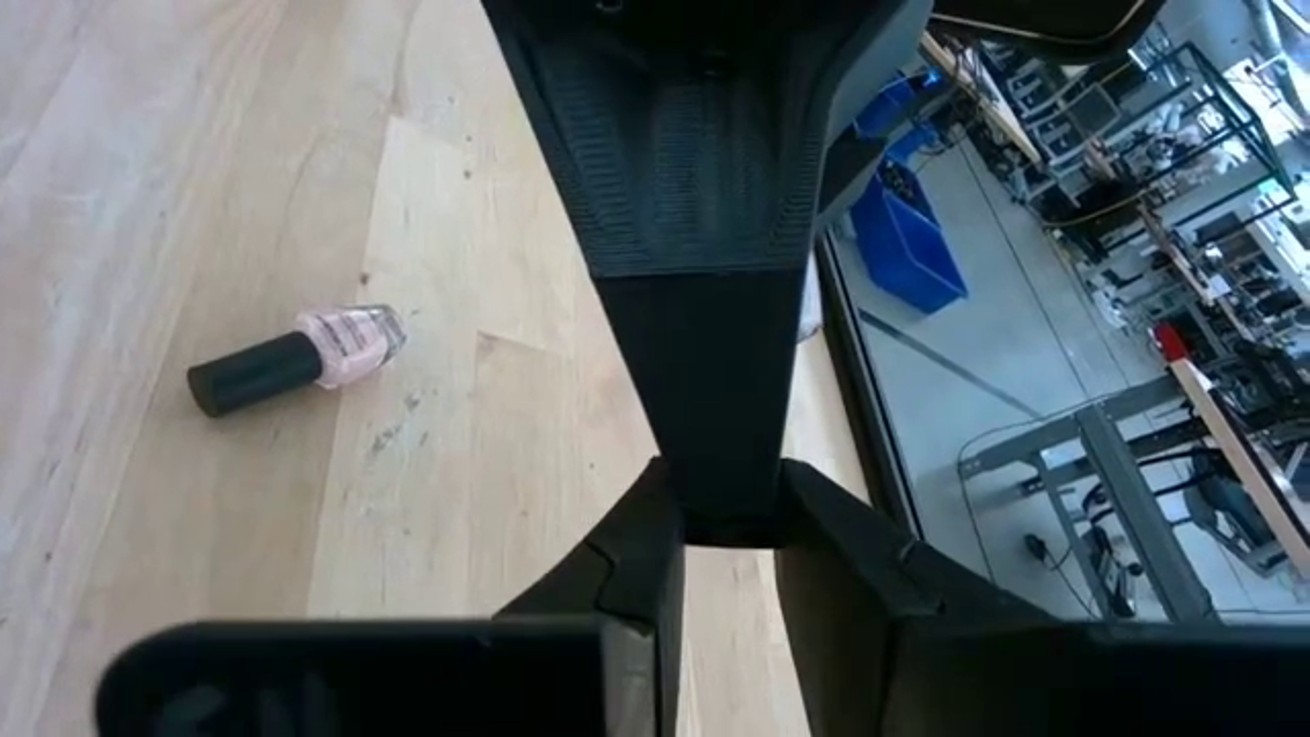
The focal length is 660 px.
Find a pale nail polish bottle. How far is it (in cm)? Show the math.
Location: (348, 338)
Edge pixels: (190, 381), (403, 330)
Size in pixels = √((403 − 190)² + (381 − 330)²) = 219 px
Real size ≈ 6.2 cm
Depth = focal length × real size / size in pixels = 660 × 6.2 / 219 = 18.7 cm
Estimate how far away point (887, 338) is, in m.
2.67
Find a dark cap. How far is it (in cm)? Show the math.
Location: (275, 367)
Edge pixels: (246, 348), (264, 398)
Size in pixels = √((264 − 246)² + (398 − 348)²) = 53 px
Real size ≈ 1.5 cm
Depth = focal length × real size / size in pixels = 660 × 1.5 / 53 = 18.7 cm
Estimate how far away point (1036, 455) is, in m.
2.49
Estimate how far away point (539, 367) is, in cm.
27.0
